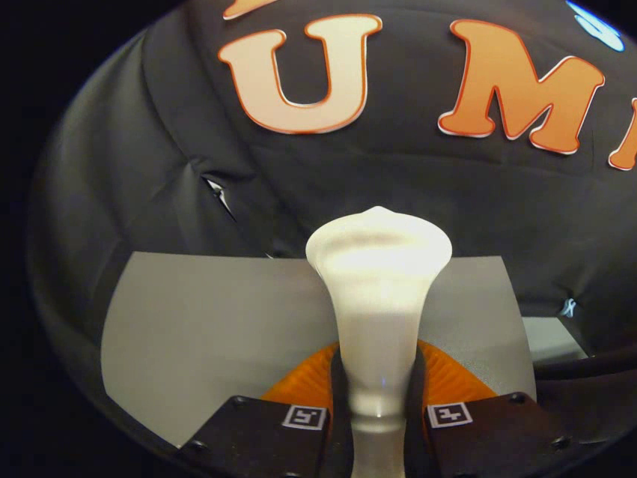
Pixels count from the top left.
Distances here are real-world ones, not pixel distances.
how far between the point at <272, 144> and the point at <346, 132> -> Approx. 21.5 cm.
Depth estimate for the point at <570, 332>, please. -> Approx. 40.6 cm.
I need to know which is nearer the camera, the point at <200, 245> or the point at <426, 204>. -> The point at <426, 204>.
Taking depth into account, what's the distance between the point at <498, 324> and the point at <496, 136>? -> Approx. 42.6 cm.
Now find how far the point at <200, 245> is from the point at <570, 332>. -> Approx. 127.3 cm.
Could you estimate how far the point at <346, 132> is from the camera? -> Approx. 50.9 cm.
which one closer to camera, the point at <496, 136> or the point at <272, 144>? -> The point at <496, 136>.
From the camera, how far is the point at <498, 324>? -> Approx. 16.2 cm.
